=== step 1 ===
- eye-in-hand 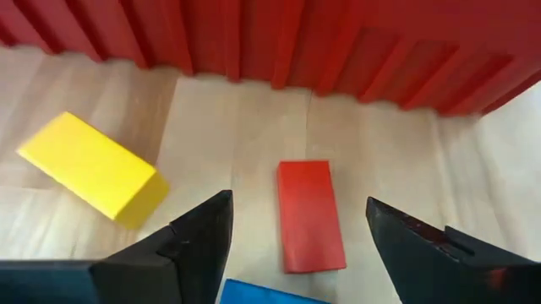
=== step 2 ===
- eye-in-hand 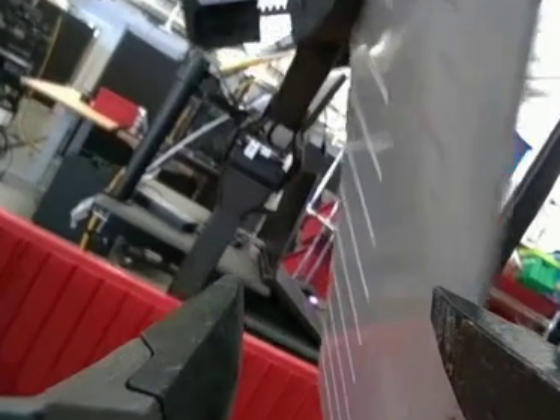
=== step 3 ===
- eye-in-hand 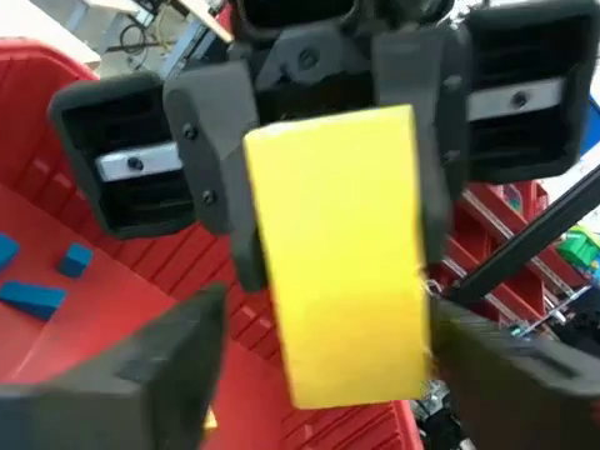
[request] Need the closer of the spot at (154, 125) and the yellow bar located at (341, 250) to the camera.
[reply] The yellow bar located at (341, 250).
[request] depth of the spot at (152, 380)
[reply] Approximately 2.3 in.
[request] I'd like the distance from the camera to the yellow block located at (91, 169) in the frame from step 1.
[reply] Approximately 5.2 in.
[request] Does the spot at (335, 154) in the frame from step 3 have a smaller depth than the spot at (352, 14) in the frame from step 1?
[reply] Yes.
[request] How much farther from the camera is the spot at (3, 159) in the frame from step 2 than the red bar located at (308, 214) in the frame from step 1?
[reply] 152.1 in.
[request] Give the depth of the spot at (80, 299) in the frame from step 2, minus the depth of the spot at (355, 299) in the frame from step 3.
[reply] 19.6 in.
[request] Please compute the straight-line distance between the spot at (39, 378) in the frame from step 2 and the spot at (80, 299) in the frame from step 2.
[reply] Approximately 4.0 in.
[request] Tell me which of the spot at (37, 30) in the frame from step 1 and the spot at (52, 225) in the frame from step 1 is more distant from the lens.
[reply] The spot at (37, 30) in the frame from step 1.
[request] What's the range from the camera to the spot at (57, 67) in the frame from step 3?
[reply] Approximately 18.5 in.
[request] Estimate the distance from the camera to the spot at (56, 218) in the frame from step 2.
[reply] Approximately 134.1 in.
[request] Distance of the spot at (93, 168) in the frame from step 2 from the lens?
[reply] Approximately 137.8 in.
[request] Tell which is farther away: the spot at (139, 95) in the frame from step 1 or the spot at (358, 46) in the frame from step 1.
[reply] The spot at (139, 95) in the frame from step 1.
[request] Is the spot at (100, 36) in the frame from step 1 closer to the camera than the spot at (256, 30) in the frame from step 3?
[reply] No.
